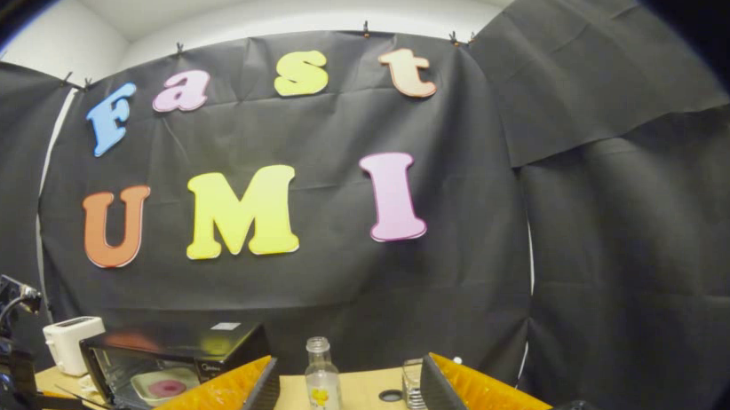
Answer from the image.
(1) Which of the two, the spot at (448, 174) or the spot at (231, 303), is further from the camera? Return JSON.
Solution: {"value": "spot at (448, 174)"}
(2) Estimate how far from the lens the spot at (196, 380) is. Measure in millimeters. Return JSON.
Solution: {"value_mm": 291}
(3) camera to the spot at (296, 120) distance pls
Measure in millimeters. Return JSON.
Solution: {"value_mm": 922}
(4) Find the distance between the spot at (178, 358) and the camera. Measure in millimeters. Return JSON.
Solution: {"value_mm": 296}
